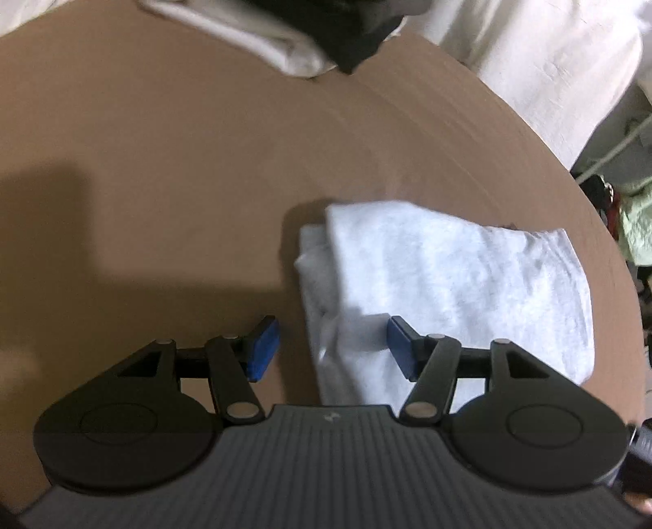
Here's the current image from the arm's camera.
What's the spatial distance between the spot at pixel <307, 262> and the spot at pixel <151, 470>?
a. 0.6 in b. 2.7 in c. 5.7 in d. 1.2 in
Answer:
c. 5.7 in
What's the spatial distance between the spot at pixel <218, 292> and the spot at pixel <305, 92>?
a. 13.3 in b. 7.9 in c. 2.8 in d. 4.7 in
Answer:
b. 7.9 in
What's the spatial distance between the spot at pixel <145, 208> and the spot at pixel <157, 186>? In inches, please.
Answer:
0.7 in
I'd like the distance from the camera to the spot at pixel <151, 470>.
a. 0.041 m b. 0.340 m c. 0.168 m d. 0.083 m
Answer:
a. 0.041 m
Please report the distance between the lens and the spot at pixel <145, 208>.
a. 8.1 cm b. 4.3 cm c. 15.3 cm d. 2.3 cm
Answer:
c. 15.3 cm
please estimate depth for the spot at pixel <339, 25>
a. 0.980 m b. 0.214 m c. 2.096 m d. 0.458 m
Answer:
b. 0.214 m
